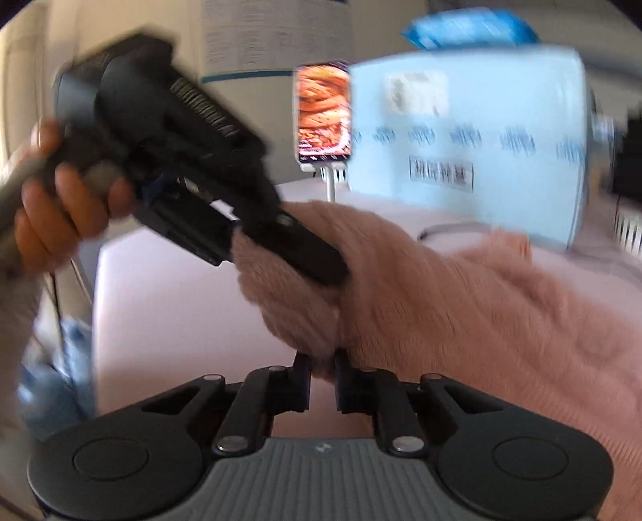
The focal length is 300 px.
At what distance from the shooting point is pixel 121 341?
9.06 inches

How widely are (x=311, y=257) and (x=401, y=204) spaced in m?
0.415

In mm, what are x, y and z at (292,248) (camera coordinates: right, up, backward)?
(-14, 16, -131)

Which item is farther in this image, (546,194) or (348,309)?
(546,194)

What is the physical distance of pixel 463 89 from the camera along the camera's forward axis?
1.099 feet

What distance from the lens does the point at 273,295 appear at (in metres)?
0.127

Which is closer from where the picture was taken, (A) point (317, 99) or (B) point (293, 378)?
(B) point (293, 378)

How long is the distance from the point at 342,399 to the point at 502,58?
0.447 metres

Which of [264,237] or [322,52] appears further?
[322,52]

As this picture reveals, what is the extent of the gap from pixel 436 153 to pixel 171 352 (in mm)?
458

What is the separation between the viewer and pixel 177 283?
0.314 meters

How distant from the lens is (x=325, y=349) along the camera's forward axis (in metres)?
0.126

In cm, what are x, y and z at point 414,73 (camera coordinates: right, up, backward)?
(14.7, 34.4, -38.1)

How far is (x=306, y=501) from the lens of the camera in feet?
0.134

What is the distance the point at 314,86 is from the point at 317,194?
9.68 inches

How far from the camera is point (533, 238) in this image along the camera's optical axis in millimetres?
339

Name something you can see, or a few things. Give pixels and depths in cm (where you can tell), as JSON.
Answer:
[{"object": "sweater", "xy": [462, 305]}, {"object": "lit phone", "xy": [323, 112], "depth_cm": 36.1}]

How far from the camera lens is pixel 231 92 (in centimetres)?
131.3
